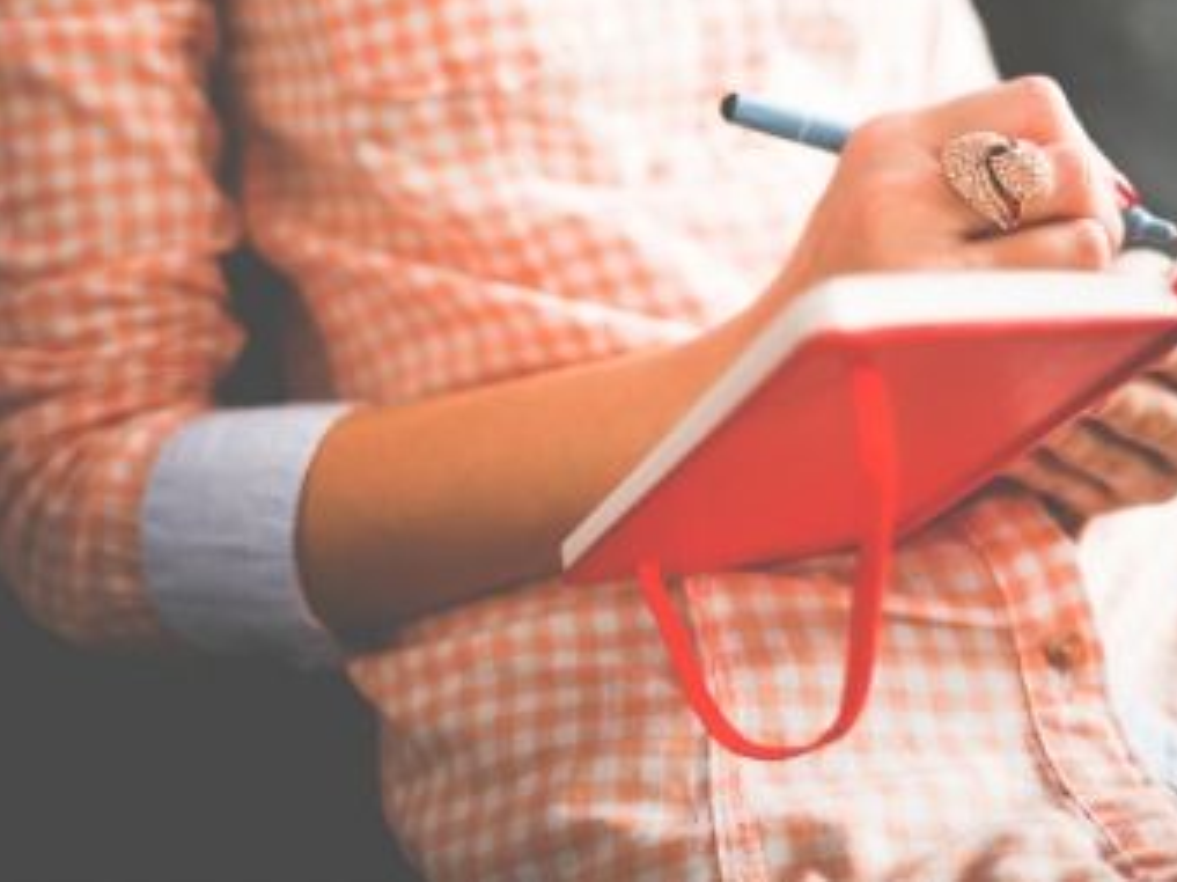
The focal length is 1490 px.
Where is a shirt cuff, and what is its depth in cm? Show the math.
Location: (237, 533)
Endpoints: (237, 411), (237, 651)
Size in the image = 651 - 411 = 240 px
Actual size ≈ 7.3 cm
Depth = focal length × actual size / size in the image = 1490 × 7.3 / 240 = 45.3 cm
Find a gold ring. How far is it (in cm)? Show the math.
Location: (998, 175)
Endpoints: (942, 151), (1046, 196)
Size in the image = √((1046 - 942)² + (196 - 151)²) = 113 px
Actual size ≈ 2.9 cm
Depth = focal length × actual size / size in the image = 1490 × 2.9 / 113 = 38.2 cm
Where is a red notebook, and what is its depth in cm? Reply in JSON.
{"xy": [890, 421], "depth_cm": 30.0}
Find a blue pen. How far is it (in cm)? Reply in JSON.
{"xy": [838, 137], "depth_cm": 42.6}
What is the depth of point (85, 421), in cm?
46.8
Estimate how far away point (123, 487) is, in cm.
45.5
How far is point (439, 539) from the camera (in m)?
0.444
